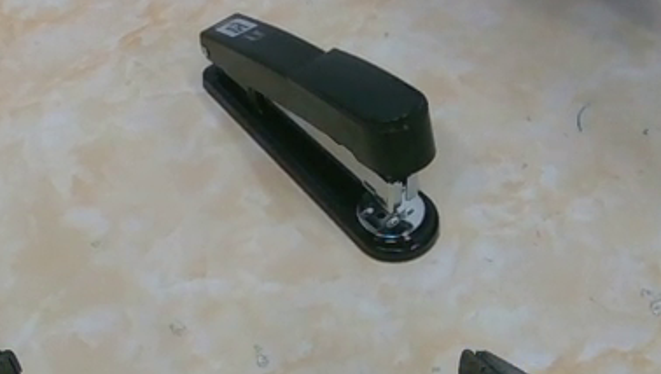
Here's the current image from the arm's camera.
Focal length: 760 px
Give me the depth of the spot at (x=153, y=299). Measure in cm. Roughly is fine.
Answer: 32 centimetres
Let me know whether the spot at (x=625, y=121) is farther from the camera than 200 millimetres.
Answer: Yep
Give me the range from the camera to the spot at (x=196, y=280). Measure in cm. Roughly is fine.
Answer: 32 centimetres
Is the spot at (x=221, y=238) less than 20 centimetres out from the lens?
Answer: Nope
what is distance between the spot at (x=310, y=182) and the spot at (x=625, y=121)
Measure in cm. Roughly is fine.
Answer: 15 centimetres
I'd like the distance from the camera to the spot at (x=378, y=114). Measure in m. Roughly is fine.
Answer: 0.28 metres
